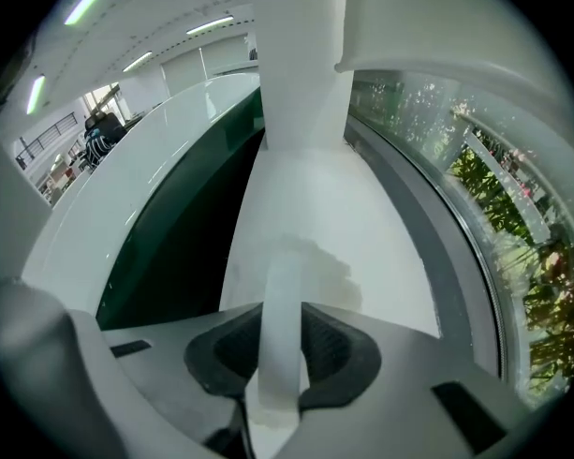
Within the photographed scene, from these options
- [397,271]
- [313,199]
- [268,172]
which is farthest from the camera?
[268,172]

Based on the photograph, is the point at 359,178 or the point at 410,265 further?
the point at 359,178

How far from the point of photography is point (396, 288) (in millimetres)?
142

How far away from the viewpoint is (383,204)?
219 mm

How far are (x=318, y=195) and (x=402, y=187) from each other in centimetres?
14.5

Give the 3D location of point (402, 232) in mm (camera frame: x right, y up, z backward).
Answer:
(180, -5, -187)

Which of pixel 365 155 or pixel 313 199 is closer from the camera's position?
pixel 313 199

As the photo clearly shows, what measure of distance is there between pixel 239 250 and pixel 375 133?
17.68 inches

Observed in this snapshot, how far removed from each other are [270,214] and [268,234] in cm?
3.5

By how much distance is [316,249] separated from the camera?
0.176 metres

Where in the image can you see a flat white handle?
(280, 323)

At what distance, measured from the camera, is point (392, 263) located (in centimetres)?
16.3

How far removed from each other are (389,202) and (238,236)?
259mm

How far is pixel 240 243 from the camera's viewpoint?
185mm

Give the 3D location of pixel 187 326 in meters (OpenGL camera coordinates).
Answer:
(-0.049, -0.048, -0.054)

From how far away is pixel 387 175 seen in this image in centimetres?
22.9

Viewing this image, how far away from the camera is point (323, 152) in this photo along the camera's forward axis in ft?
1.046

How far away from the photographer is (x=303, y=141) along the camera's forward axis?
31.3 centimetres
